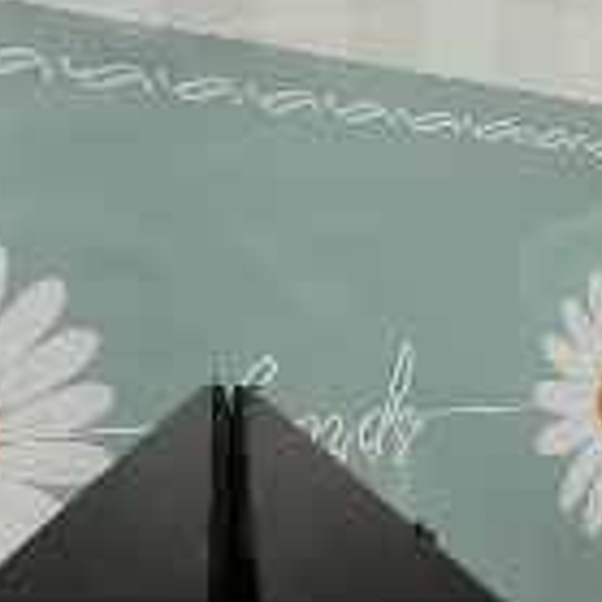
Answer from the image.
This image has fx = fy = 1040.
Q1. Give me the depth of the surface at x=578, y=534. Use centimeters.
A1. 46.3 cm.

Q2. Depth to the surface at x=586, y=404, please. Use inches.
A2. 18.4 in.

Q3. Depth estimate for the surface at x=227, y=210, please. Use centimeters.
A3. 35.8 cm.

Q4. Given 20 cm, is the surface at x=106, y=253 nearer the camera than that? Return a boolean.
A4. False

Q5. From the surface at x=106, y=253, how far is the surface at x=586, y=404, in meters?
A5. 0.240 m.

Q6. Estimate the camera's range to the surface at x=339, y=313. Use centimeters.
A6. 38.7 cm.

